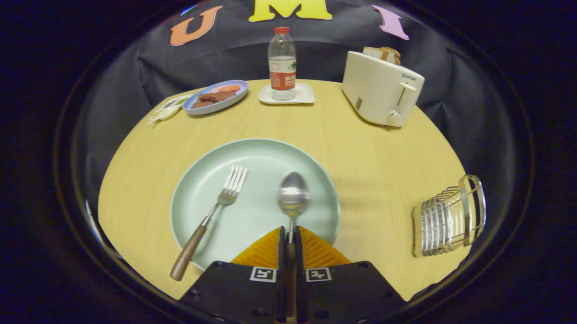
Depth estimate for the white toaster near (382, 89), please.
20 centimetres
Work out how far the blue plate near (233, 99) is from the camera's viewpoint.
31 centimetres
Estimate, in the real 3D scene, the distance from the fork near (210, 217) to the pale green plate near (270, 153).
12 centimetres
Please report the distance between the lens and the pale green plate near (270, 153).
20 centimetres
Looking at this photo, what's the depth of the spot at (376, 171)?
20 centimetres
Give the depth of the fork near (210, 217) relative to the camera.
13 centimetres
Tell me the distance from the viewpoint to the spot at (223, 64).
47 centimetres
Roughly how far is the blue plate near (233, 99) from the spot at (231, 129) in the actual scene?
11 centimetres
